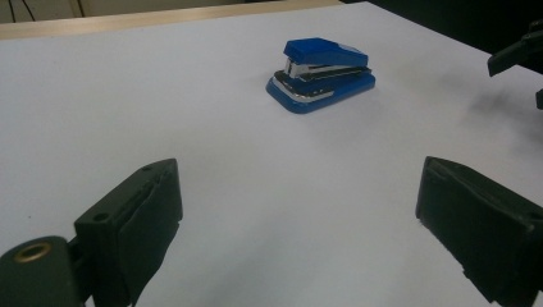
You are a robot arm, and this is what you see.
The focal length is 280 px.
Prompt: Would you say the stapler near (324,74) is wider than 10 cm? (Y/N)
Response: N.

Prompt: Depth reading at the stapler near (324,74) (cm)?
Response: Around 28.1 cm.

